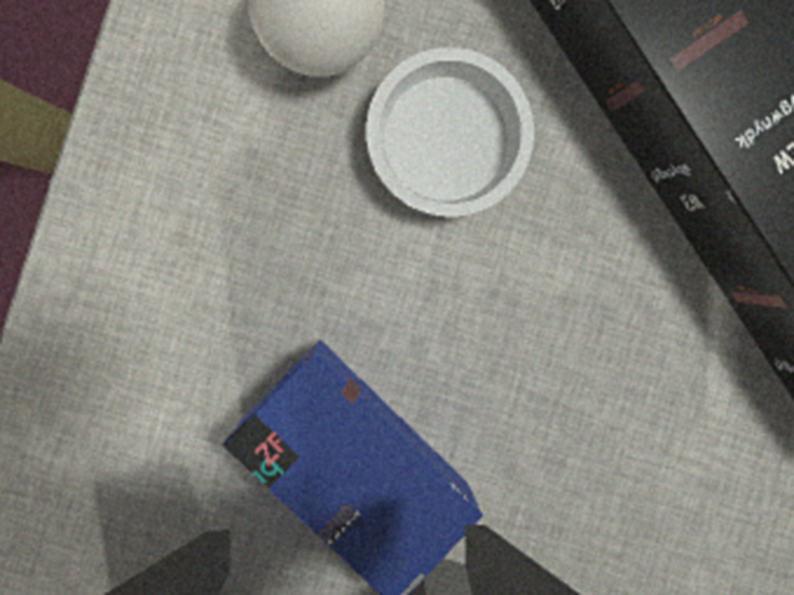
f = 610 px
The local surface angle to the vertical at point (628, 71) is 0 degrees.
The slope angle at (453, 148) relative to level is 0 degrees.
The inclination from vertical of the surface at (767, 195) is 90 degrees.
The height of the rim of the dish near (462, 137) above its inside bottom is 0.5 inches.
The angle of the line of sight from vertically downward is 5 degrees.
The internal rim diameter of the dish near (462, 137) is 1.9 inches.
